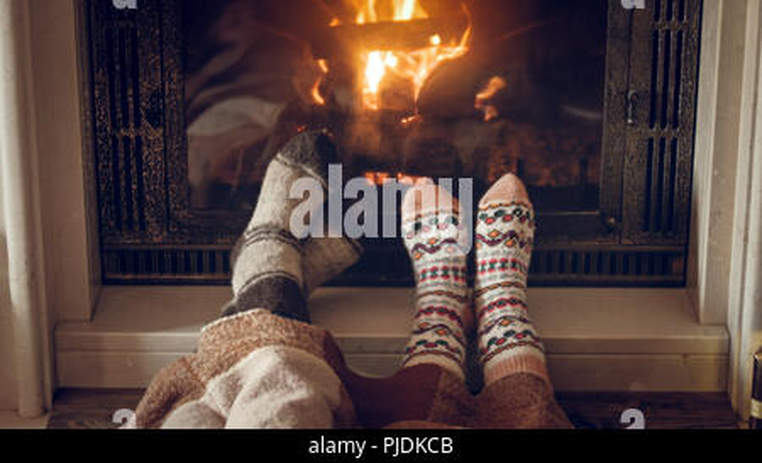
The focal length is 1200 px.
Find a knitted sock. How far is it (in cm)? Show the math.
Position in the image: (505, 284)
Opposite edges: (503, 177), (507, 375)
Span in pixels = sqrt((507 - 503)**2 + (375 - 177)**2) = 198 px
Actual span ~ 29.0 cm
Distance = focal length * actual span / span in pixels = 1200 * 29.0 / 198 = 175.8 cm
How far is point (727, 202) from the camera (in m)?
1.74
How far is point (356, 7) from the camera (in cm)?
183.2
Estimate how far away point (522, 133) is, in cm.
186.6
